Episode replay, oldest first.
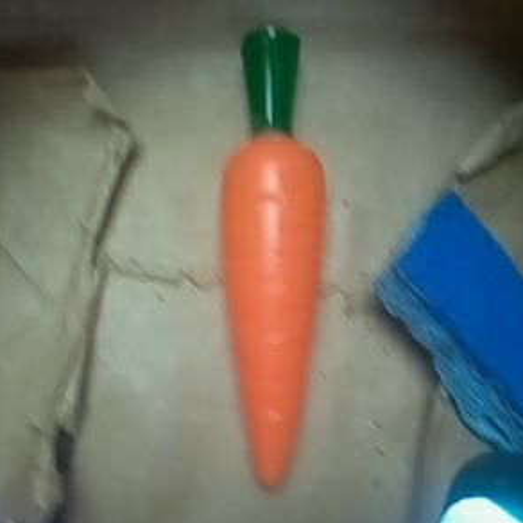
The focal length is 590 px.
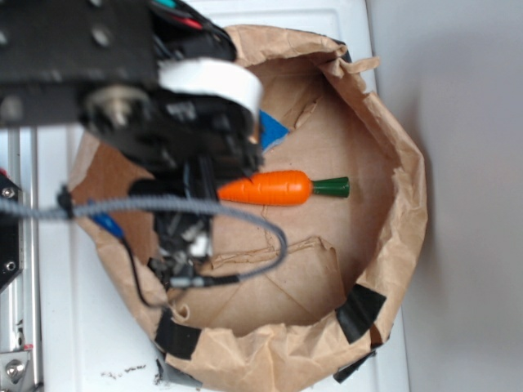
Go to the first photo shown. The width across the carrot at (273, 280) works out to 2.8 centimetres.
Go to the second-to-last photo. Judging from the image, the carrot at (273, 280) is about 13.0 centimetres long.
